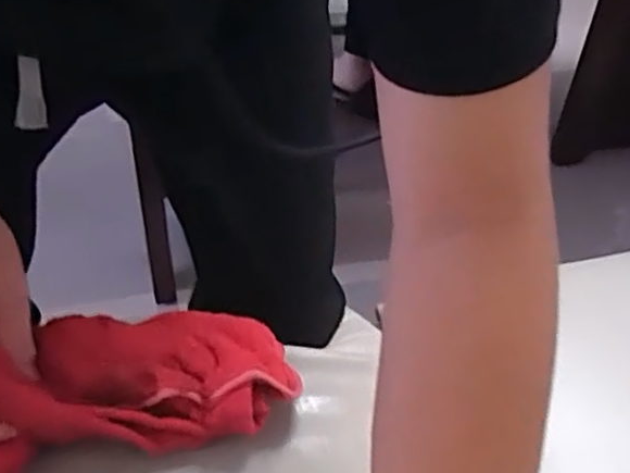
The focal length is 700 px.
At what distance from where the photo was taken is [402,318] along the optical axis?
27.8cm

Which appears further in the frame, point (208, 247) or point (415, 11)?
point (208, 247)

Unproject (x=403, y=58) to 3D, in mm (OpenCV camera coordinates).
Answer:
(32, -64, 245)

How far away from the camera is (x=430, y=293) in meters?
0.27

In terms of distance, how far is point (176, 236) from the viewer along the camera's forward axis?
1.15 meters

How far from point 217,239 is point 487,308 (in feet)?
1.05

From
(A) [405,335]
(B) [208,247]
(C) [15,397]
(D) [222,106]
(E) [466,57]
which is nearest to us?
(E) [466,57]

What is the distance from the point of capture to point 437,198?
259mm

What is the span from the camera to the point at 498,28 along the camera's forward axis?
230 mm

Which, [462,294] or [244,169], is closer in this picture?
[462,294]

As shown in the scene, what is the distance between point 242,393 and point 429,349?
0.614 ft

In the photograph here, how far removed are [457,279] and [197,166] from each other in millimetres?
295

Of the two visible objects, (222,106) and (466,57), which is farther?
(222,106)

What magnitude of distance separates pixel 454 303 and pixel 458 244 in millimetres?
23

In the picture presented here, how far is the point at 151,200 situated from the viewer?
1.09 m

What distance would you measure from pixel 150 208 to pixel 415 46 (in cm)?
90.2

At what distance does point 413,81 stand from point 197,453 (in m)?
0.29

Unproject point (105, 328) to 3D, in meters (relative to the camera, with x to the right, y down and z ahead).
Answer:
(-0.127, 0.057, 0.447)

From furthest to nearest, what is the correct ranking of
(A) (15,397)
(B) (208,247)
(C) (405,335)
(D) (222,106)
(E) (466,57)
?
(B) (208,247)
(D) (222,106)
(A) (15,397)
(C) (405,335)
(E) (466,57)

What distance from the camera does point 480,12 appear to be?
0.23 m

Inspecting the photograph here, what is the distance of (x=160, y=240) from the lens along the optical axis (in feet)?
3.72

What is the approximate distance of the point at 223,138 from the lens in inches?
19.44

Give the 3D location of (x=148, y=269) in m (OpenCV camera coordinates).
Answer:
(-0.263, 0.051, 1.153)
